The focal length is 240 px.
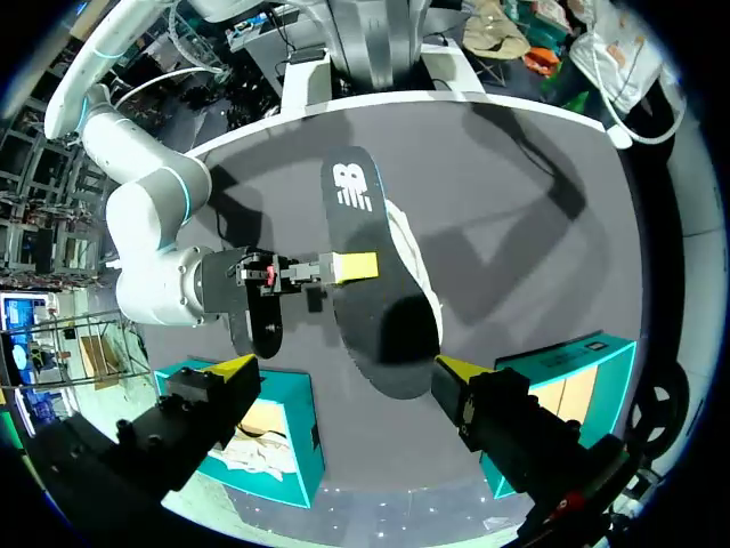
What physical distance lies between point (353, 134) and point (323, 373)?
1.755 feet

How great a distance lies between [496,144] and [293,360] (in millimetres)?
676

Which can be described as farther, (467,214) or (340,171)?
(467,214)

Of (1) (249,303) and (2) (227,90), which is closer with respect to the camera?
(1) (249,303)

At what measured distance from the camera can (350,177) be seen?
22.8cm

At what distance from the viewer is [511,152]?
1.419ft

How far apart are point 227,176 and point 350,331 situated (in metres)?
0.561

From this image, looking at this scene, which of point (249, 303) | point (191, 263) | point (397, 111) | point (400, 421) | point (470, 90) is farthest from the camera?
point (470, 90)

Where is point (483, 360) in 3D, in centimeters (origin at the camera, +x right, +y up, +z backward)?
(26.0, -17.9, -42.7)

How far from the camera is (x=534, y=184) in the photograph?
1.383ft

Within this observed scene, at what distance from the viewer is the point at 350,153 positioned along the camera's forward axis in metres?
0.229

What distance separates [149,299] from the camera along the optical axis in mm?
215

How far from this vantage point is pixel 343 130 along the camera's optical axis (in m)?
0.496

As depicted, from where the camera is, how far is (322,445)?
463 mm

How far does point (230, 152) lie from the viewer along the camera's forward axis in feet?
1.791

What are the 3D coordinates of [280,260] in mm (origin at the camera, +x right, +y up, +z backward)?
(-70, 11, -212)

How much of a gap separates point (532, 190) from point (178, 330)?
984mm

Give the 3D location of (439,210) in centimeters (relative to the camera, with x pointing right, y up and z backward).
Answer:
(16.6, 12.6, -45.5)

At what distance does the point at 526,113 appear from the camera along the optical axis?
426 millimetres

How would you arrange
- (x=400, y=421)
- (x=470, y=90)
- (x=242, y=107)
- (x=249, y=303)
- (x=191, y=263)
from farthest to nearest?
(x=242, y=107)
(x=470, y=90)
(x=400, y=421)
(x=191, y=263)
(x=249, y=303)

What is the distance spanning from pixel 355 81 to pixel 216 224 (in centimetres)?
73.2

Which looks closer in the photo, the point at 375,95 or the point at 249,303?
the point at 249,303

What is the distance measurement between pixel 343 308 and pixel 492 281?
1.163 feet
